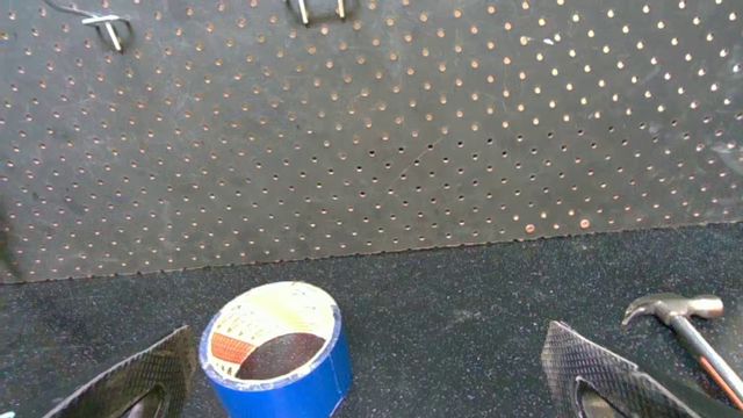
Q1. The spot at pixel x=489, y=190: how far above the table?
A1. 55 millimetres

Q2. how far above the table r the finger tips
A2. 153 millimetres

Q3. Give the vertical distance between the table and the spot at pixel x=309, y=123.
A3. 134 millimetres

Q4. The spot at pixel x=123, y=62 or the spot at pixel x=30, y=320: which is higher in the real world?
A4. the spot at pixel x=123, y=62

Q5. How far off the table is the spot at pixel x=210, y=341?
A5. 52 millimetres

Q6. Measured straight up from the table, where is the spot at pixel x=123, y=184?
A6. 98 millimetres

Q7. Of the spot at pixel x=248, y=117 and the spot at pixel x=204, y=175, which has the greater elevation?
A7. the spot at pixel x=248, y=117

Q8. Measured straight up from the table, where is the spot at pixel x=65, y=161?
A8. 126 millimetres

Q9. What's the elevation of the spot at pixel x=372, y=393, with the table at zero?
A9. 0 millimetres

